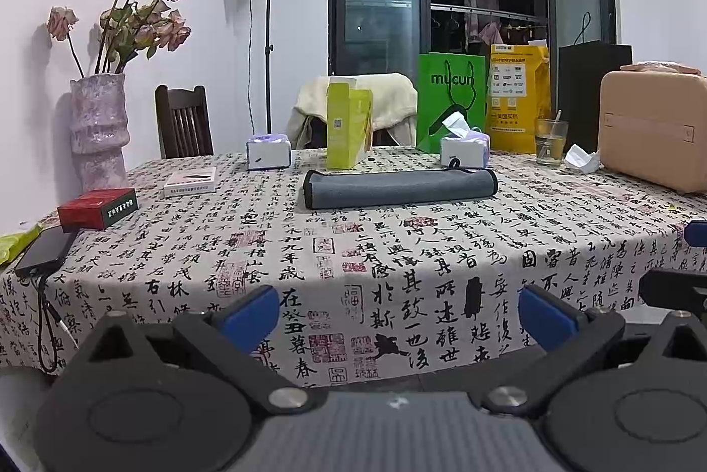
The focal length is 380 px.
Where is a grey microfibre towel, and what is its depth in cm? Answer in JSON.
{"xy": [400, 188], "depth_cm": 54.2}
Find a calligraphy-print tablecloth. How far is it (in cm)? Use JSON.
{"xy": [452, 263], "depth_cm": 35.8}
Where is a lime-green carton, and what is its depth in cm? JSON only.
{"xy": [348, 129], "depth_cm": 76.1}
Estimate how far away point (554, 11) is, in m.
2.502
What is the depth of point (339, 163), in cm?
78.4
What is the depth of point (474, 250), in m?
0.383
